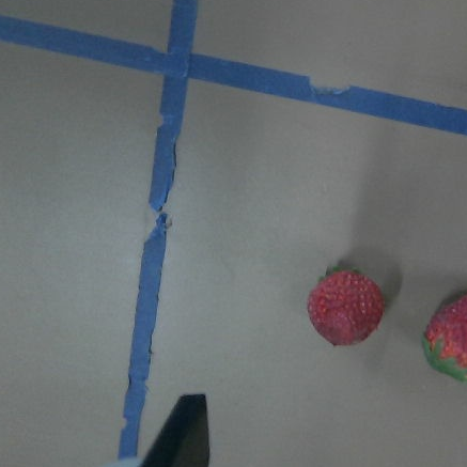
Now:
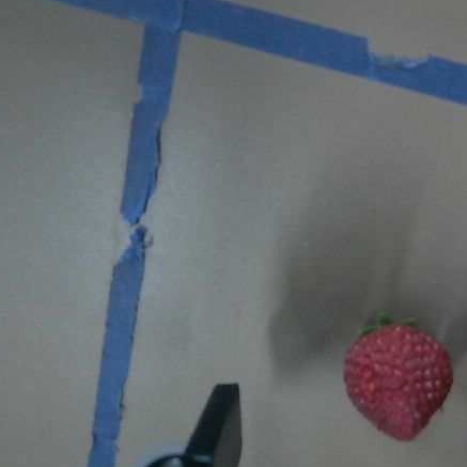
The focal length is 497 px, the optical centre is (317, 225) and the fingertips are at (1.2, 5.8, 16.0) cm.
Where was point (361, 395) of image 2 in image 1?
[318, 315]
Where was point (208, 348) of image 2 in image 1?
[213, 302]
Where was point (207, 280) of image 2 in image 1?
[211, 249]
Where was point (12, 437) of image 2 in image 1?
[67, 383]
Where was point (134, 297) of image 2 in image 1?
[158, 265]
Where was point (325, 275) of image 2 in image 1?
[293, 239]
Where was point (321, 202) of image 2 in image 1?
[287, 188]
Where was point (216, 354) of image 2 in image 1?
[219, 306]
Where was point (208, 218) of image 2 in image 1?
[210, 204]
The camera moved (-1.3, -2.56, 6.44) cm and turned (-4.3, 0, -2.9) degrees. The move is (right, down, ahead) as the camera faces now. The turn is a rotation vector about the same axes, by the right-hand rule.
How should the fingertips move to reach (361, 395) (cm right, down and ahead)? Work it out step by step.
Match in image 1: (318, 315)
Lens distortion: small
With the camera's turn undone = (318, 315) rotated by (4.3, 0, 2.9) degrees = (314, 277)
Shift in y = 277 − 395 = -118 px
Pixels from centre = 277 − 225 = 52 px
Depth = (focal length × move down − pixels from centre × move ahead) / shift = (497 × (-2.56) − 52 × 6.44) / (-118) = (-1272.32 − 334.88) / (-118) = -1607.2 / (-118) = 13.6 cm
Right of the camera = (x − centre x) × depth / focal length = (361 − 317) × 13.6 / 497 = 1.2 cm
Down from the camera = (y − centre y) × depth / focal length = (395 − 225) × 13.6 / 497 = 4.7 cm
Offset = (right, down, depth) − fingertips = (1.2, 4.7, 13.6) − (1.2, 5.8, 16.0) = (0.0, -1.1, -2.4) cm
Between the fingers? maybe
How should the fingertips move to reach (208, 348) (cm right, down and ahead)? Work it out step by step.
Match in image 1: (213, 302)
Lens distortion: small
With the camera's turn undone = (213, 302) rotated by (4.3, 0, 2.9) degrees = (211, 259)
Shift in y = 259 − 348 = -89 px
Pixels from centre = 259 − 225 = 34 px
Depth = (focal length × move down − pixels from centre × move ahead) / shift = (497 × (-2.56) − 34 × 6.44) / (-89) = (-1272.32 − 218.96) / (-89) = -1491.28 / (-89) = 16.8 cm
Right of the camera = (x − centre x) × depth / focal length = (208 − 317) × 16.8 / 497 = -3.7 cm
Down from the camera = (y − centre y) × depth / focal length = (348 − 225) × 16.8 / 497 = 4.2 cm
Offset = (right, down, depth) − fingertips = (-3.7, 4.2, 16.8) − (1.2, 5.8, 16.0) = (-4.9, -1.6, 0.8) cm
Between the fingers? maybe
